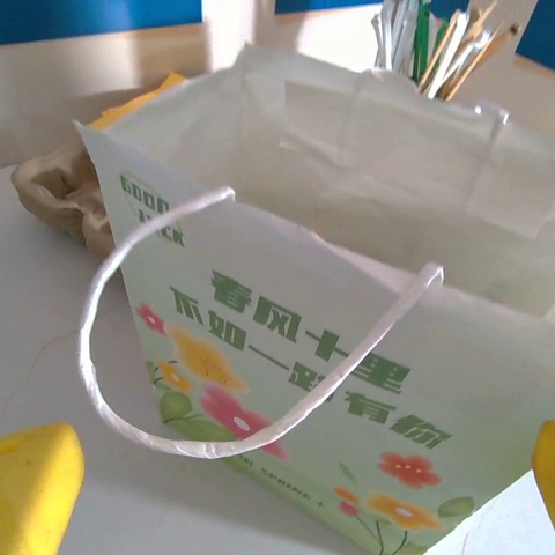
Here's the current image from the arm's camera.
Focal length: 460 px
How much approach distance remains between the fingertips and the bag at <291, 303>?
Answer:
About 7.8 cm.
